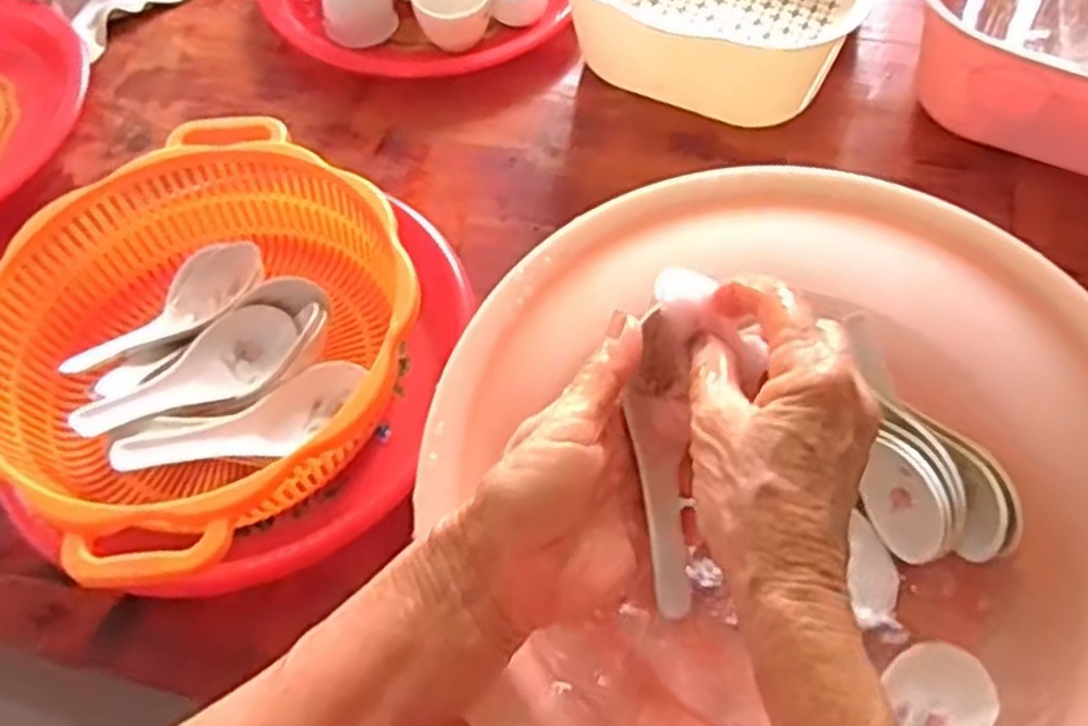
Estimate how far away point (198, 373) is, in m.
0.465
